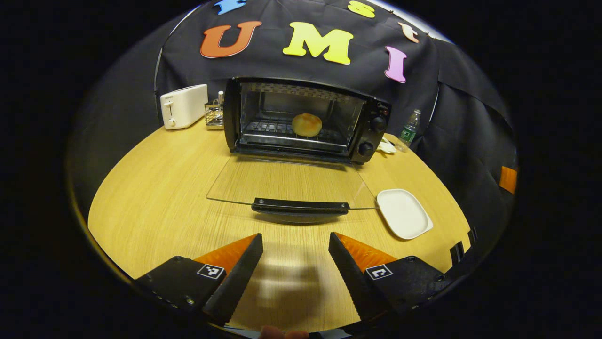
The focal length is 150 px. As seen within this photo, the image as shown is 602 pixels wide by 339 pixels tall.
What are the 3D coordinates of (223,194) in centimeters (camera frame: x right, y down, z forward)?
(-12.2, 3.7, 21.5)

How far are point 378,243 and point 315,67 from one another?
0.742 meters

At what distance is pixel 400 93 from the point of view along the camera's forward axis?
1.899ft

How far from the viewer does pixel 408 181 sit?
32.2 centimetres

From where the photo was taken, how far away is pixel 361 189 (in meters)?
0.273

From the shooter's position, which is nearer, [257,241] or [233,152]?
[257,241]

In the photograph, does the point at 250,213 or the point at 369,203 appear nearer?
the point at 250,213

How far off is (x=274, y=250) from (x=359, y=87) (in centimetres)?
78.8

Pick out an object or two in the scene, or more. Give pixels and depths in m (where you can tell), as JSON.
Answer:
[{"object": "table", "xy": [155, 188]}, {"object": "door handle", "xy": [301, 206], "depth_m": 0.183}]

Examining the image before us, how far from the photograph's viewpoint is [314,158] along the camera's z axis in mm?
312

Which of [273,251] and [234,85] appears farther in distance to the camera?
[234,85]

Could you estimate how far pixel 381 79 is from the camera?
0.545 meters

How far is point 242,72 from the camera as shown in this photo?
0.486 meters

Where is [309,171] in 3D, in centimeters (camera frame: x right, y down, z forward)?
(1.8, -0.6, 29.8)

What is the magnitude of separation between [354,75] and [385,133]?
35.7 centimetres

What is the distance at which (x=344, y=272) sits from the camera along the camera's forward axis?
0.089 meters

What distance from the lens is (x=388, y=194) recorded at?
0.870ft

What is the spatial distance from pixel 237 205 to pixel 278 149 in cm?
15.3
